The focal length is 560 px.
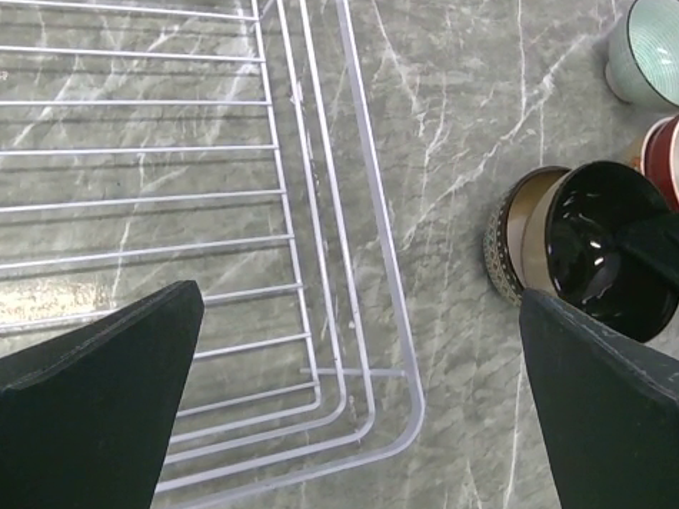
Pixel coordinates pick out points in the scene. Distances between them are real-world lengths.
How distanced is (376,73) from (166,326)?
1.082 feet

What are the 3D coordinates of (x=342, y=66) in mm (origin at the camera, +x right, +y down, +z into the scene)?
(2, -139, 408)

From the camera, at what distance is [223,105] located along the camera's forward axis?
1.211ft

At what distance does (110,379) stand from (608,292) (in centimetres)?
34.9

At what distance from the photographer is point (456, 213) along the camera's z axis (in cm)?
42.0

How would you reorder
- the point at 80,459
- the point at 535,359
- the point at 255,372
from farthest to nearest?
the point at 255,372 > the point at 535,359 > the point at 80,459

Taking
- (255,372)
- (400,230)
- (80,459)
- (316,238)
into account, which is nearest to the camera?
(80,459)

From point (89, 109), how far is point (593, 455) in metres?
0.34

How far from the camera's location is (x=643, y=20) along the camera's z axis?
47.6 centimetres

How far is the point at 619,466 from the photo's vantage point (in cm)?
8.6

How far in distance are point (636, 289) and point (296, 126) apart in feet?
0.84

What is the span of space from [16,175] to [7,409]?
28.7 centimetres

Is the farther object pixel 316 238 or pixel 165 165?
pixel 316 238

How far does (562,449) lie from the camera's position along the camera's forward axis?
0.370 ft

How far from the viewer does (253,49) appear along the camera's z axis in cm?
38.6

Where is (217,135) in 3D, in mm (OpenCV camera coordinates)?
(-78, -78, 366)

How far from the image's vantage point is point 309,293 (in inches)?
14.55

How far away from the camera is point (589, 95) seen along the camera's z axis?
1.617 feet

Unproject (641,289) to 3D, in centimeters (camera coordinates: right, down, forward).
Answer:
(20.0, 2.3, 35.8)

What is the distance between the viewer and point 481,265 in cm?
42.0

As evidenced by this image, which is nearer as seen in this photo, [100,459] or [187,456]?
[100,459]

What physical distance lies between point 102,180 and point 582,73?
16.36 inches

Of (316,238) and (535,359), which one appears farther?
(316,238)
